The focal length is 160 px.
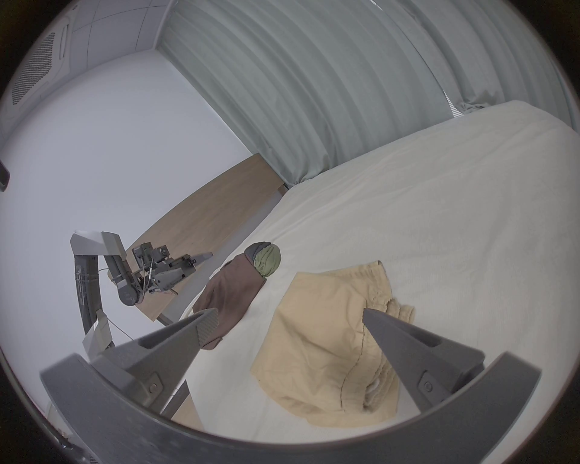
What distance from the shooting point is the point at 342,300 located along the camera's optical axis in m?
0.25

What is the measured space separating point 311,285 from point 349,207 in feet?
1.06

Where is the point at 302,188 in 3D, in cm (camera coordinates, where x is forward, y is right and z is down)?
(119.4, 10.8, -34.1)

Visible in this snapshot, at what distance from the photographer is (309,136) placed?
1086mm

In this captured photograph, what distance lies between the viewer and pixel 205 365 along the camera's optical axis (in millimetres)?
328

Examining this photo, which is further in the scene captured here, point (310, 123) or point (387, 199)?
point (310, 123)

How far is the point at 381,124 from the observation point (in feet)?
2.62

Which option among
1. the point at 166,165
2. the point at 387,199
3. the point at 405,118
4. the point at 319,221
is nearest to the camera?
the point at 387,199

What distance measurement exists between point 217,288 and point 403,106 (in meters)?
1.36

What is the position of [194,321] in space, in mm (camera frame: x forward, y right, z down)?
(68, -50, 47)

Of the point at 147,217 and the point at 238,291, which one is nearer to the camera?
the point at 238,291

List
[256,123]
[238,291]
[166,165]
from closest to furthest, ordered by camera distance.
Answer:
[238,291], [166,165], [256,123]

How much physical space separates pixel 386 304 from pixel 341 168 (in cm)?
100.0

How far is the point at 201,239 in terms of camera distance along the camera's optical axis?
0.94m

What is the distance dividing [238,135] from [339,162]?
3.206ft

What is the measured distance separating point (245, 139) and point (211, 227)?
0.91 meters

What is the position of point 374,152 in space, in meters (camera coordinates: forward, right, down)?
(0.860, 0.548, -0.514)

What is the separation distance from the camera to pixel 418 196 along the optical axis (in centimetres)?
32.8

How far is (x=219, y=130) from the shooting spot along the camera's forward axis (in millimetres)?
1222

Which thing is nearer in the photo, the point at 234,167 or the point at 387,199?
the point at 387,199

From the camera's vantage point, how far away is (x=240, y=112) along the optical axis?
1159 mm

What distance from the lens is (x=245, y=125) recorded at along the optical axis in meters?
1.22

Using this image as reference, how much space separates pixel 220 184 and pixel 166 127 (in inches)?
27.94
